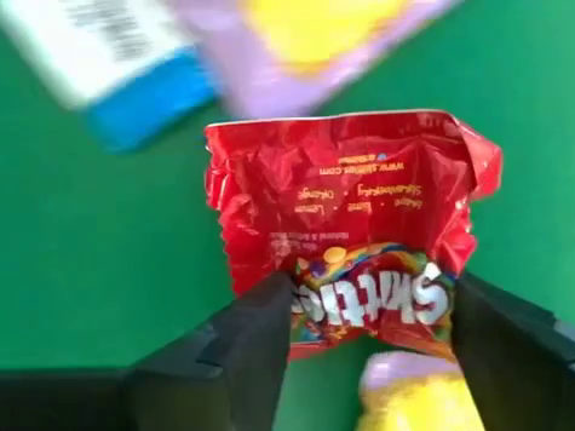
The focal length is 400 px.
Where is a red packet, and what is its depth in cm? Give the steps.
Location: (341, 191)
Endpoints: (222, 234), (471, 234)
Size in pixels = 471 - 222 = 249 px
True size ≈ 6.0 cm
Depth = focal length * true size / size in pixels = 400 * 6.0 / 249 = 9.6 cm
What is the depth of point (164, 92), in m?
0.097
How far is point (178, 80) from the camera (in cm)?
9.7
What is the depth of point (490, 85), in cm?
11.1
